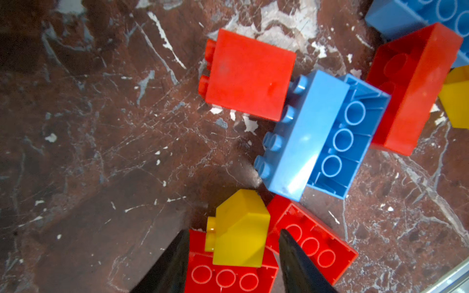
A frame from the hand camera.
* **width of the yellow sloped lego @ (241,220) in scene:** 1.6 inches.
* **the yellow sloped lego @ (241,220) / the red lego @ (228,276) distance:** 1.8 inches.
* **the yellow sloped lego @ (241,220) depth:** 3.6 inches.
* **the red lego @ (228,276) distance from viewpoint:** 4.3 inches.
